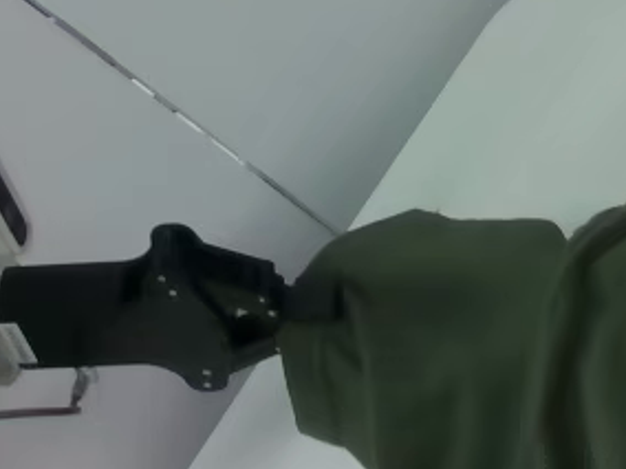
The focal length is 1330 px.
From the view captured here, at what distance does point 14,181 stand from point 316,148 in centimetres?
21.3

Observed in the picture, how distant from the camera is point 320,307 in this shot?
2.064 ft

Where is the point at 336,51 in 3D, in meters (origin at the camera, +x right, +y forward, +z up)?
(0.017, 0.969, 0.134)

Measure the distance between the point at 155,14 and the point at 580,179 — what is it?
1.264 ft

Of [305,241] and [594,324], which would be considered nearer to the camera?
[594,324]

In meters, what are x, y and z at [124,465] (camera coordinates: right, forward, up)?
(-0.129, 0.948, -0.158)

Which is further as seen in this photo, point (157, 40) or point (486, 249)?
point (157, 40)

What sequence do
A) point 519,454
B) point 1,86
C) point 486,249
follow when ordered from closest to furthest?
point 519,454 → point 486,249 → point 1,86

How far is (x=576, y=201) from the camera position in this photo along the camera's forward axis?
0.641 metres

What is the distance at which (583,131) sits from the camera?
0.685 m

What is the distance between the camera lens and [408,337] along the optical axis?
1.934 ft

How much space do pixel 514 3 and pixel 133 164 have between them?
288 millimetres

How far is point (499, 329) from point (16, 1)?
47.3cm

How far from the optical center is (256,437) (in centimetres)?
82.3

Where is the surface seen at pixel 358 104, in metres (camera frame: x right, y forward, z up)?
(0.033, 0.979, 0.096)

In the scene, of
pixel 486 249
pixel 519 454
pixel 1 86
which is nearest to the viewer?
pixel 519 454

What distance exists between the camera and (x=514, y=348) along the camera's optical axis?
0.547m

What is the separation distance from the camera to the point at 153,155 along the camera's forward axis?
3.077 feet

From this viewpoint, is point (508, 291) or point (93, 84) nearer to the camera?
point (508, 291)

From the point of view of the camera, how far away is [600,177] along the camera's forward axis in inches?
24.98

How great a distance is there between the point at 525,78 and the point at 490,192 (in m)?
0.105

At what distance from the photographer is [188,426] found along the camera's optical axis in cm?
95.9
